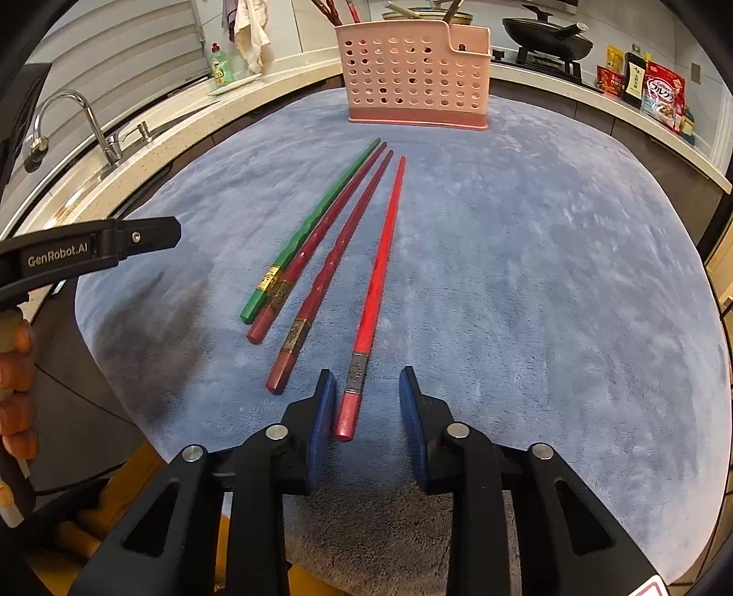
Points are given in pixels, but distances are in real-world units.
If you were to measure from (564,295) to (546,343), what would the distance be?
3.8cm

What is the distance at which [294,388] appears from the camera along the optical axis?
12.6cm

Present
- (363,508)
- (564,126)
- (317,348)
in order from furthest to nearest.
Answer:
(564,126) > (317,348) > (363,508)

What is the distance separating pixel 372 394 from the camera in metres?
0.122

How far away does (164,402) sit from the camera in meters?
0.126

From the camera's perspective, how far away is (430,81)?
25.2cm

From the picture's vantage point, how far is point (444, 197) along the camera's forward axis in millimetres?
200

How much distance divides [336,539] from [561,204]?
0.271 metres

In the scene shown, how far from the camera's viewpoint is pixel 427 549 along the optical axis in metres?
0.079

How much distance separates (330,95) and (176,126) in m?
0.326

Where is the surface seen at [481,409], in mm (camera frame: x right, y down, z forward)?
(50, 44, 112)

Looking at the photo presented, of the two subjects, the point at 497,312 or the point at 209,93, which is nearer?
the point at 497,312

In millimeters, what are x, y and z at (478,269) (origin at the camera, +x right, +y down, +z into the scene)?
(64, -23, 156)

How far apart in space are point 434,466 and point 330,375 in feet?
0.194

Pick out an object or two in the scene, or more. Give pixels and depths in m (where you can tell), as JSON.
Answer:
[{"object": "green chopstick", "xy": [297, 240], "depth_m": 0.179}, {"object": "pink holder", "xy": [414, 71], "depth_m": 0.247}, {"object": "red-and-white cereal bag", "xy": [663, 95]}, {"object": "bright red chopstick", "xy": [380, 266], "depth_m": 0.160}]

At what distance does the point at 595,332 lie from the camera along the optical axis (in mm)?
122

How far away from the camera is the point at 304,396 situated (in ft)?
0.404

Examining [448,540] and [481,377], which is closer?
[448,540]
